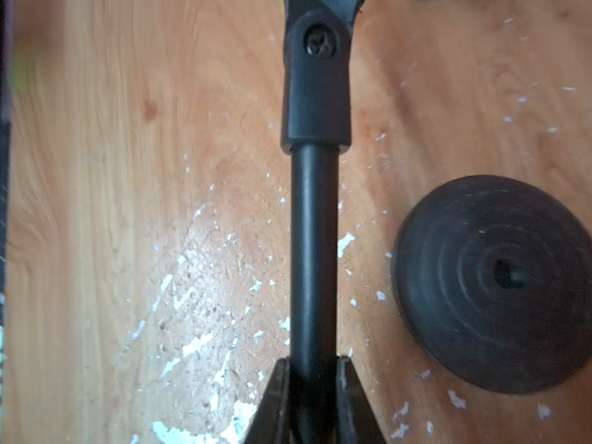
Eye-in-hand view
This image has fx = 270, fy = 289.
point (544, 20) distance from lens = 7.4 inches.
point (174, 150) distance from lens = 8.1 inches.
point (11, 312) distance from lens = 7.7 inches.
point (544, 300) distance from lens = 5.2 inches.
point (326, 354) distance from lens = 2.8 inches.
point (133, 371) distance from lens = 6.9 inches.
